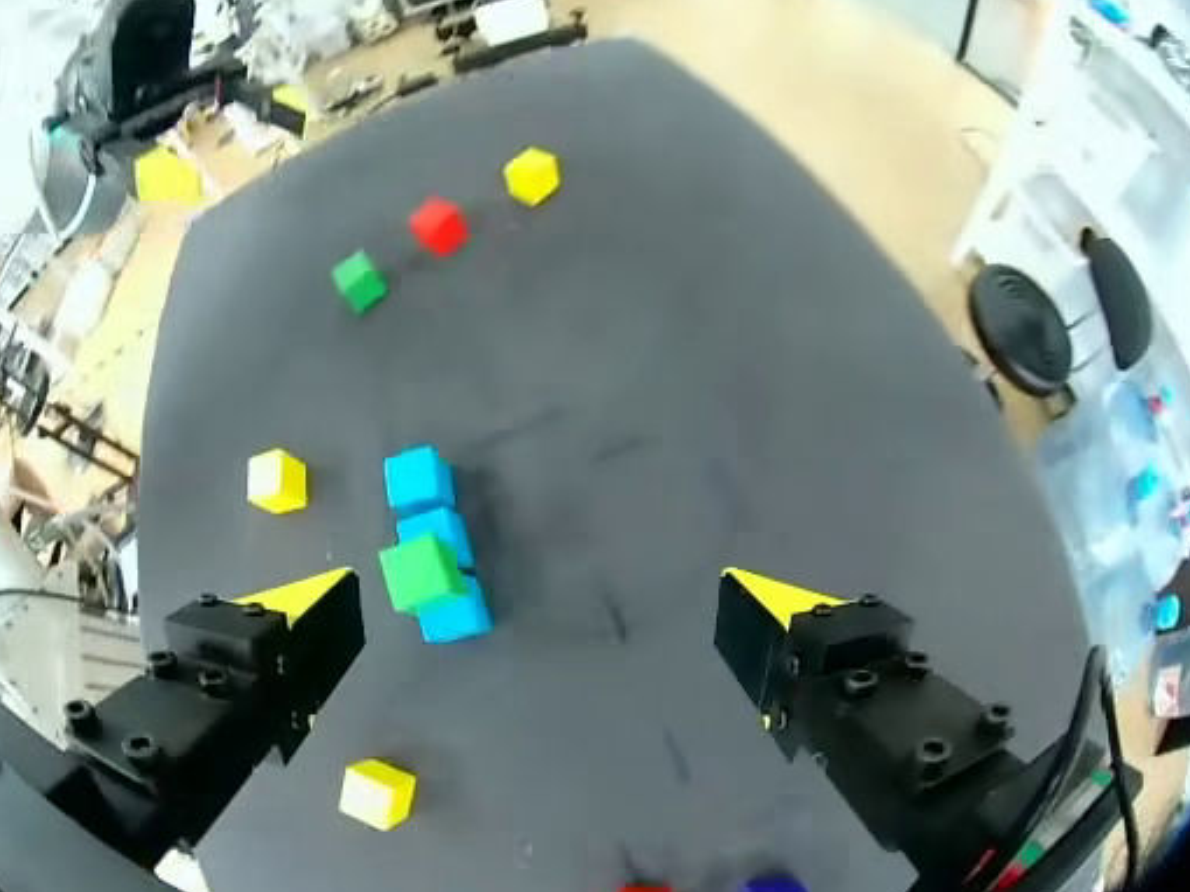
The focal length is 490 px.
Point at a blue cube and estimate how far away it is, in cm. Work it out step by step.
Location: (418, 479)
Edges: (409, 449), (425, 510)
Size in the image = √((425 - 409)² + (510 - 449)²) = 63 px
Physical size ≈ 3.6 cm
Distance = focal length × physical size / size in the image = 490 × 3.6 / 63 = 28.0 cm
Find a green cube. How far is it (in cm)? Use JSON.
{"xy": [418, 570], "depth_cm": 21.1}
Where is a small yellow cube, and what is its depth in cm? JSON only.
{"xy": [274, 477], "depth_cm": 28.1}
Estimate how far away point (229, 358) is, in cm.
38.3
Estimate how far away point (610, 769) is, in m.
0.204
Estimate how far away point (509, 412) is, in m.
0.308
